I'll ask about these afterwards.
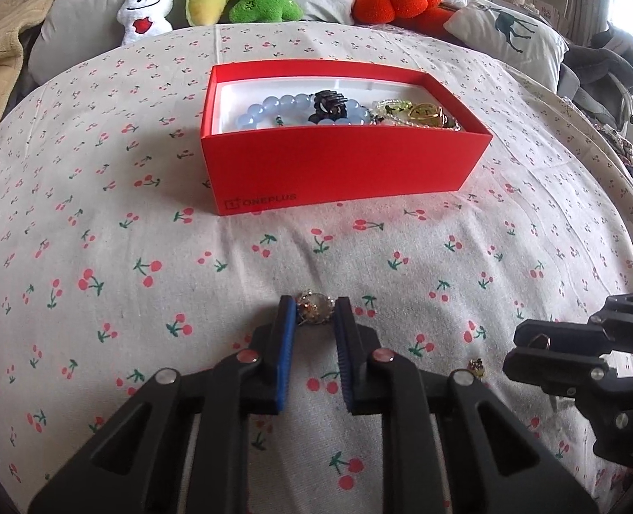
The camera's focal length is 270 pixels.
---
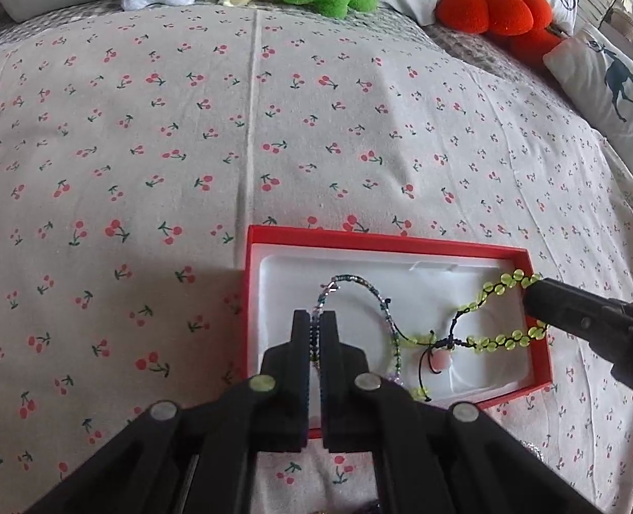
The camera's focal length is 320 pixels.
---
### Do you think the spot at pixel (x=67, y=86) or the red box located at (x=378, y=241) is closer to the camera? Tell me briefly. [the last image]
That's the red box located at (x=378, y=241).

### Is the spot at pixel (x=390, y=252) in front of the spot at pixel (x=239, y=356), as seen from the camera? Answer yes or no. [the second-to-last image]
no

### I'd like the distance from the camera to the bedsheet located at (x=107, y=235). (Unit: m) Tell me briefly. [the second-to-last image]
Roughly 0.118 meters.

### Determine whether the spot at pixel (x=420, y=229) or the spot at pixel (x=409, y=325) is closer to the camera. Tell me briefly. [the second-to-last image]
The nearer one is the spot at pixel (x=409, y=325).

